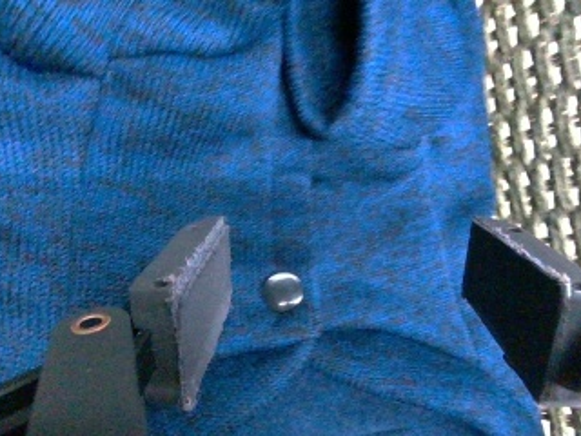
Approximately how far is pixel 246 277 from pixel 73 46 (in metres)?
0.078

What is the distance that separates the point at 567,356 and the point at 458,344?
0.073 meters

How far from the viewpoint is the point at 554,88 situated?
15.2 cm

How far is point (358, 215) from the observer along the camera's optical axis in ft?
0.447

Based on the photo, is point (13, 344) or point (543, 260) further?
point (13, 344)

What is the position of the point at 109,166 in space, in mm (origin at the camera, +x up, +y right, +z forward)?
(15, -51, 113)

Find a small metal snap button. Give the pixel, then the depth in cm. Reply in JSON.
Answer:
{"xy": [282, 291], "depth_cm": 11.9}

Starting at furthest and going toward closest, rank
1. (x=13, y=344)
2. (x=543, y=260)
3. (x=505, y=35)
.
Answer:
(x=505, y=35)
(x=13, y=344)
(x=543, y=260)

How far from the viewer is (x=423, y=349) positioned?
0.131m

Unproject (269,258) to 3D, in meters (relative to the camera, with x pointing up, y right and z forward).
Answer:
(-0.013, -0.006, 0.123)

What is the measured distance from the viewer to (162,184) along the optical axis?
11.7 centimetres

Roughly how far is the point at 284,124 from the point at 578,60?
0.118m

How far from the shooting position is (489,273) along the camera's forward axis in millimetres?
87

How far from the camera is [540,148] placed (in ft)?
0.522

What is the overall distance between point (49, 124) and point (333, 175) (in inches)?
3.28

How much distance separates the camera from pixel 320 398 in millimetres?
121

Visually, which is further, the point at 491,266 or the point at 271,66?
the point at 271,66

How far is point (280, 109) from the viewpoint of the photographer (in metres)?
0.123

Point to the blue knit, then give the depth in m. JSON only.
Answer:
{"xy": [111, 144], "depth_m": 0.112}
